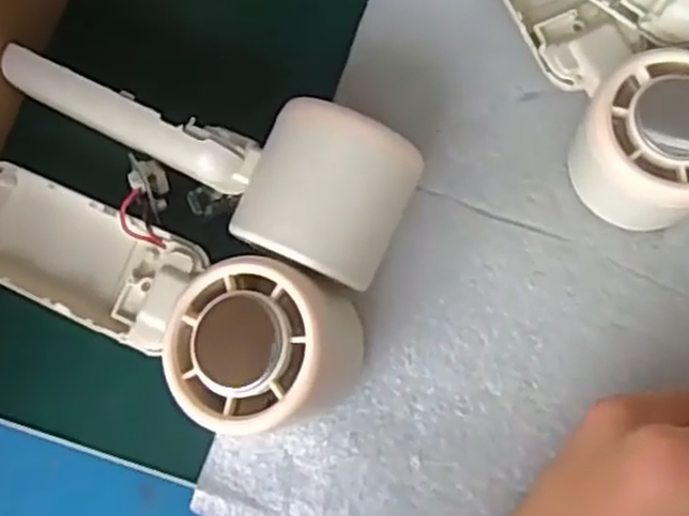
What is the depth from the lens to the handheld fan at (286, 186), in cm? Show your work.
Opposite edges: (2, 49), (400, 222)
Actual size parallel to the image plane ≈ 16.3 cm
Size in the image = √((400 − 2)² + (222 − 49)²) = 434 px
Focal length ≈ 780 px
Distance = focal length × actual size ÷ size in the image = 780 × 16.3 ÷ 434 = 29.3 cm
